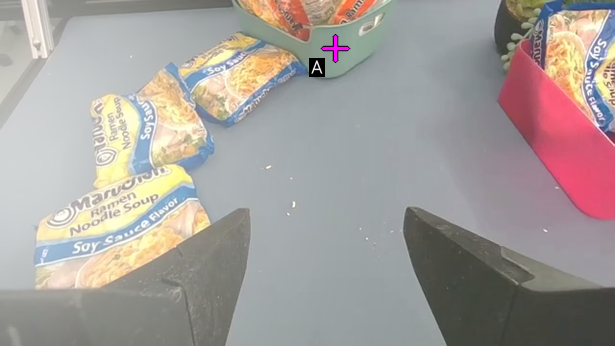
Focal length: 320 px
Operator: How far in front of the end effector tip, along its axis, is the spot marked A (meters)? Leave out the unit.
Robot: 0.276
